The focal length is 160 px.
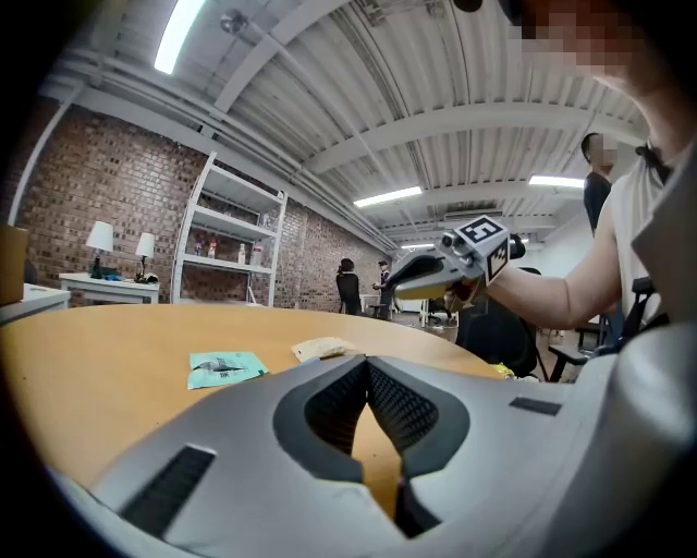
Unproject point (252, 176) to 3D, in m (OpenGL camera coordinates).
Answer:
(-1.286, 1.254, -1.694)

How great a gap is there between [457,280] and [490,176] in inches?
125.22

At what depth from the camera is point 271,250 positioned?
2.027m

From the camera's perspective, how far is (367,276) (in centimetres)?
403.2

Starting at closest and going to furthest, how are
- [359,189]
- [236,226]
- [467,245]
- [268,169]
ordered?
[467,245] < [236,226] < [268,169] < [359,189]

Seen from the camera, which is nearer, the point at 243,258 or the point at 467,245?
the point at 467,245

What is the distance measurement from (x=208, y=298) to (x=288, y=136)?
2.163 m

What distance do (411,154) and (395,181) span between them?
0.669 meters

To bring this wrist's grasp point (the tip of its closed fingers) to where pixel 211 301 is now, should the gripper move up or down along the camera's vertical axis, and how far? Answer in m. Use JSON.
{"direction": "down", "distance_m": 0.209}

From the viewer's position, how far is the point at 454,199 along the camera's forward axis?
8.464 feet

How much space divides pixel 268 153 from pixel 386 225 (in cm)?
315.9

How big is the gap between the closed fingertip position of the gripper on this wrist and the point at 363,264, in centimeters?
377.3

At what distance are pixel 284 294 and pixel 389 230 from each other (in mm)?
3178

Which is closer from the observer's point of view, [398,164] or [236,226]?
[236,226]

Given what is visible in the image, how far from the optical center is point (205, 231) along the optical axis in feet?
4.392

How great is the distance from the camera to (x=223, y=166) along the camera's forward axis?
1.419m

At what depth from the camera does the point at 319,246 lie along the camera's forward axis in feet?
9.066

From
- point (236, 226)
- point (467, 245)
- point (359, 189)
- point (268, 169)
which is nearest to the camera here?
point (467, 245)

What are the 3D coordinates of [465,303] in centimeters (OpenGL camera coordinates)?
(16.5, -4.2, -21.6)

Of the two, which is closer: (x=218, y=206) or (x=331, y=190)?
(x=218, y=206)

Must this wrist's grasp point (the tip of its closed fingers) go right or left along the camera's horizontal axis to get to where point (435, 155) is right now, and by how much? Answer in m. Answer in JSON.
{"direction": "right", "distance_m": 1.129}

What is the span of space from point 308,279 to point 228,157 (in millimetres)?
2004

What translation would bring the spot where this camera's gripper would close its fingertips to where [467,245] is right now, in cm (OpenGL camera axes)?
(15.2, 9.5, -9.4)

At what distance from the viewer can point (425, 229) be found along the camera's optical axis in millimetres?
3899

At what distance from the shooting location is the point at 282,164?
1.813 metres

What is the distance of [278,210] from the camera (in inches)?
80.35

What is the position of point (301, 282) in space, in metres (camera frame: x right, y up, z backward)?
(-0.809, -0.112, -2.435)
